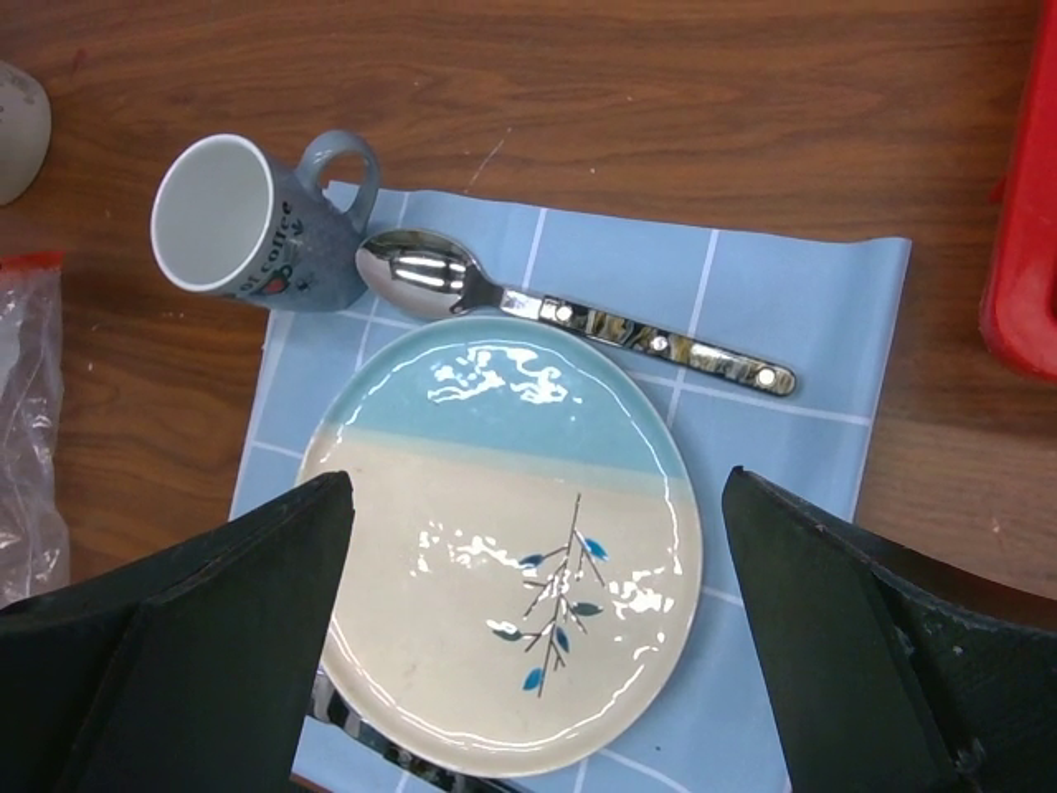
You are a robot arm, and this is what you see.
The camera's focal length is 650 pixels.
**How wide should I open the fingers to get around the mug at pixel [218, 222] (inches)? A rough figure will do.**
roughly 3 inches

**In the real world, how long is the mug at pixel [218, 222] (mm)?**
roughly 95 millimeters

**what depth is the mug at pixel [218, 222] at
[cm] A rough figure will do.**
roughly 30 centimeters

